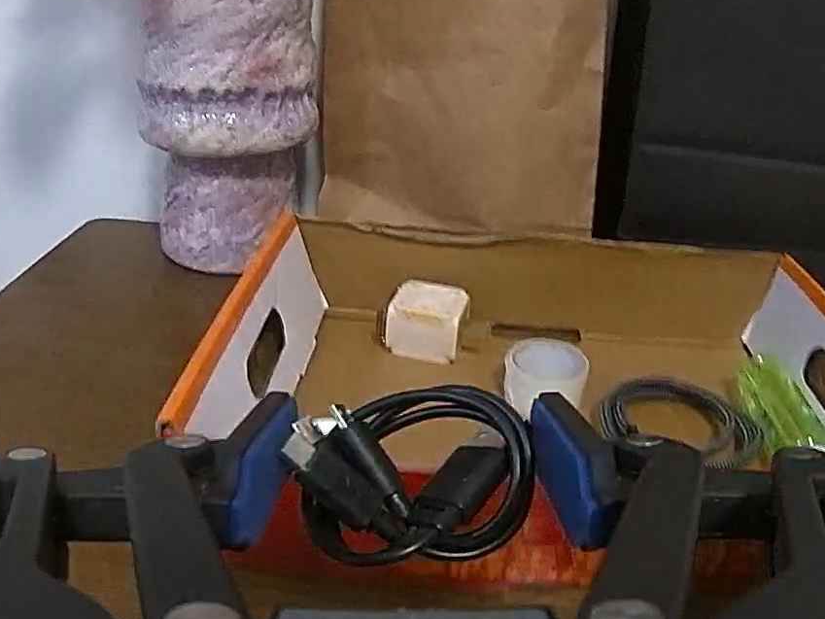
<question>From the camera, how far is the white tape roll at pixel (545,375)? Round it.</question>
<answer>38 cm</answer>
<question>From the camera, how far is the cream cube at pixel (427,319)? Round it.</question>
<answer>42 cm</answer>
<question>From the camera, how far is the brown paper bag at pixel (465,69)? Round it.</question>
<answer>50 cm</answer>
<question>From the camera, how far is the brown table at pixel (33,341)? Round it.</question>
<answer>41 cm</answer>
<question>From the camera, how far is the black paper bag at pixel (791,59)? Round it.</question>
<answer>43 cm</answer>
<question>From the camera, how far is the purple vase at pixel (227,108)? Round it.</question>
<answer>46 cm</answer>
